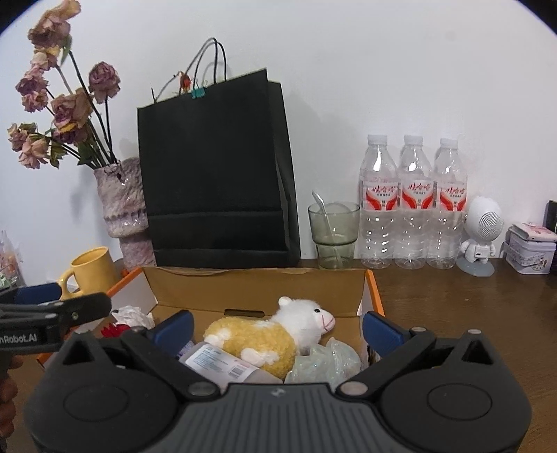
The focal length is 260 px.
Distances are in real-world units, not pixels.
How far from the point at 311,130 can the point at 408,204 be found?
0.674 ft

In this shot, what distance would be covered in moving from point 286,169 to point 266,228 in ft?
0.322

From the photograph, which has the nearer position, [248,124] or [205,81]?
[248,124]

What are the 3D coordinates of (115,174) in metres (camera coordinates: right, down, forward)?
(-0.308, -0.145, 0.402)

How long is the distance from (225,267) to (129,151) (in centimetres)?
38.4

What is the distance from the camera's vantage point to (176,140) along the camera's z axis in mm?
365

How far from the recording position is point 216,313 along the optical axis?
35.9 centimetres

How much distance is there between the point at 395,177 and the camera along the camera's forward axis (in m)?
0.366

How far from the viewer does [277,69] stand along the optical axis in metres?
0.376

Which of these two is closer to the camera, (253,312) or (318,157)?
(253,312)

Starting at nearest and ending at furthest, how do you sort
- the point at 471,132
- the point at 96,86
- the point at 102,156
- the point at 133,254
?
the point at 96,86, the point at 471,132, the point at 102,156, the point at 133,254

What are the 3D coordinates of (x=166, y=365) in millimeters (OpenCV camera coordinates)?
(-32, 32, 64)

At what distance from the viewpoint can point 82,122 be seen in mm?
306

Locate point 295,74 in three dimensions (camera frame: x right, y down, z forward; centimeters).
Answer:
(2.8, -30.7, 37.4)

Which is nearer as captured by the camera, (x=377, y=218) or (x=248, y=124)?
(x=248, y=124)

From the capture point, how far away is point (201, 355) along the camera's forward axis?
19.5 centimetres

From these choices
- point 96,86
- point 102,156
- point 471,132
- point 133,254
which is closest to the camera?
point 96,86

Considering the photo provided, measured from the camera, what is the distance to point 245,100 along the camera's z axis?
0.309 m

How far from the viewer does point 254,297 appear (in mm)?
338

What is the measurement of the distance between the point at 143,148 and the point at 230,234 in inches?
8.60

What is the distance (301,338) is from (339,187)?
29.9 centimetres

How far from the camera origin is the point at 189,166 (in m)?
0.375

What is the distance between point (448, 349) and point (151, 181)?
0.457 m
